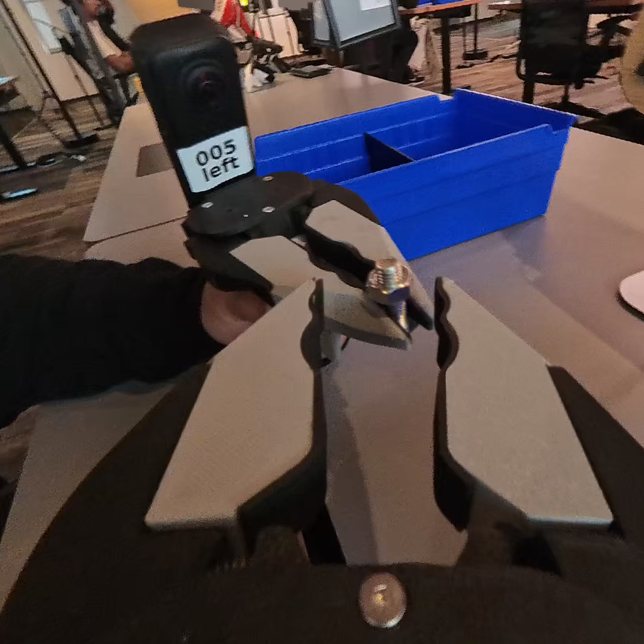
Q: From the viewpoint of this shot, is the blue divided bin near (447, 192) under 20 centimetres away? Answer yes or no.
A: No
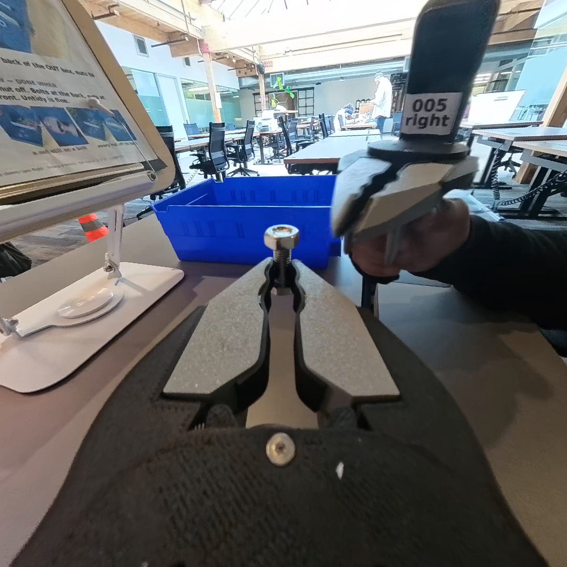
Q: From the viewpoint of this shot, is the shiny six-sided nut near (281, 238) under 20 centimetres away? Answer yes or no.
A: Yes
